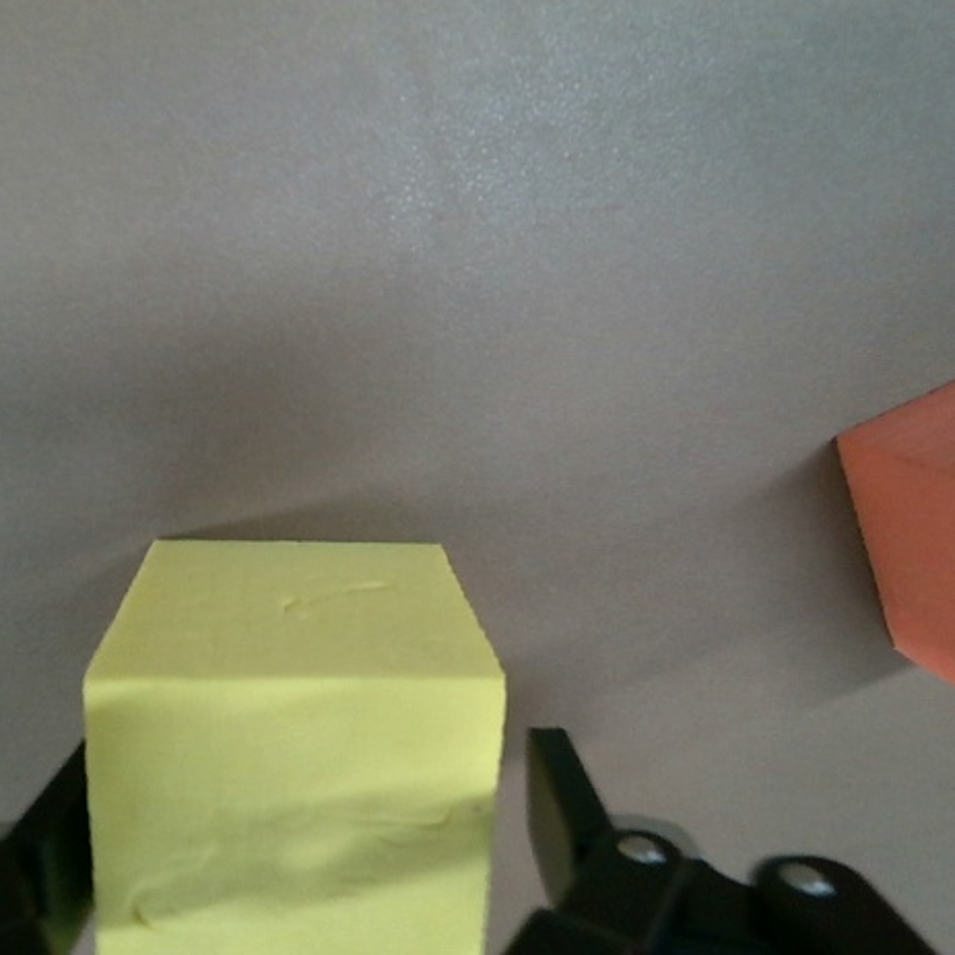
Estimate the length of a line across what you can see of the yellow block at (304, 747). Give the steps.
Actual size: about 6.0 cm
Edge pixels: (87, 747), (500, 747)
Apparent size = 500 - 87 = 413 px
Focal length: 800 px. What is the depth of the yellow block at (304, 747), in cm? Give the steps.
Distance = focal length * actual size / apparent size = 800 * 6.0 / 413 = 11.6 cm
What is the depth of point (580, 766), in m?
0.135
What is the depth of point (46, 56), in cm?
14.5
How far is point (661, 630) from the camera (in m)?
0.187
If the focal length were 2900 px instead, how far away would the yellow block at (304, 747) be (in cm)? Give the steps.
Distance = focal length * actual size / apparent size = 2900 * 6.0 / 413 = 42.1 cm
